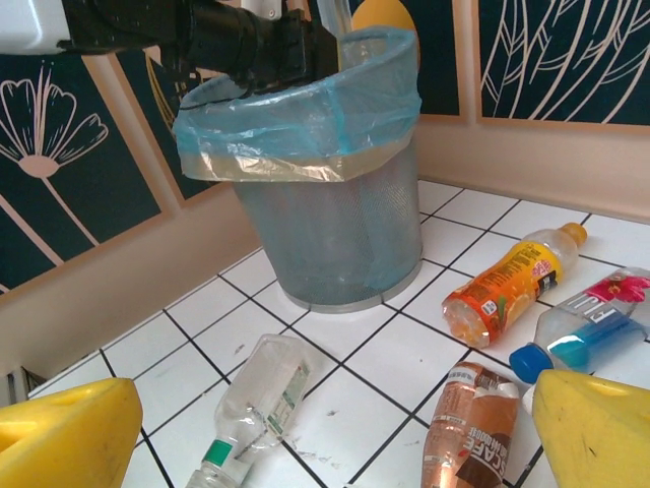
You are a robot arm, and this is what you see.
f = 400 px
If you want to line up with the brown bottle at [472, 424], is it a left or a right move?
right

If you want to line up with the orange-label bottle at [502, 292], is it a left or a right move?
right

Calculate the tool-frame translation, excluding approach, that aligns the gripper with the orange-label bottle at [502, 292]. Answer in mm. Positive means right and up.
174, -145

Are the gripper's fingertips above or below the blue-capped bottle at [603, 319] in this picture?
below

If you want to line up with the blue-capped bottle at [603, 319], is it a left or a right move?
right

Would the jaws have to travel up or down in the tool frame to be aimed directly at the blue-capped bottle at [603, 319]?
down

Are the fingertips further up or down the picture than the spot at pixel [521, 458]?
up

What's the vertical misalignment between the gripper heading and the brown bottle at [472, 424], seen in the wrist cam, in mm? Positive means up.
-176

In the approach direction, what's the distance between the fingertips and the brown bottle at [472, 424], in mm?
138

